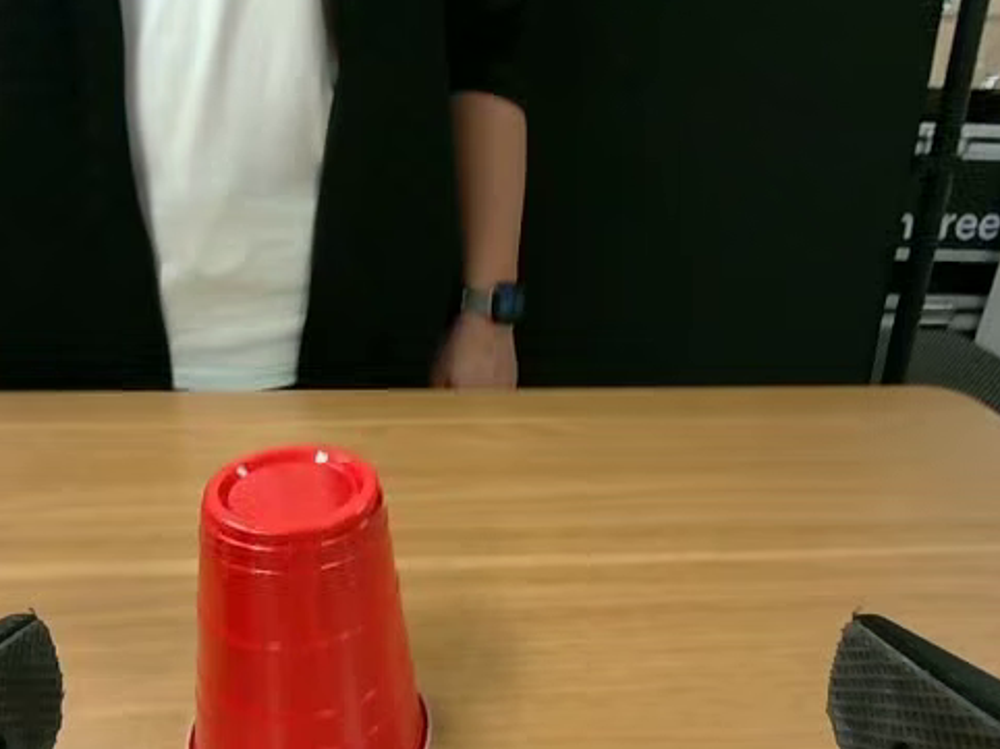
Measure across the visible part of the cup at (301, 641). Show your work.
Real size: about 7.5 cm
Edges: (200, 641), (407, 641)
Apparent size = 407 - 200 = 207 px
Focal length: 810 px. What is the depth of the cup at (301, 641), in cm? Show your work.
Depth = focal length * real size / apparent size = 810 * 7.5 / 207 = 29.3 cm
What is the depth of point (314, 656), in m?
0.271
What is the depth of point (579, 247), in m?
0.938
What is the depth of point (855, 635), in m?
0.090
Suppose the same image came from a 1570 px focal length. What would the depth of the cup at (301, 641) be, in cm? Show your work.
Depth = focal length * real size / apparent size = 1570 * 7.5 / 207 = 56.9 cm
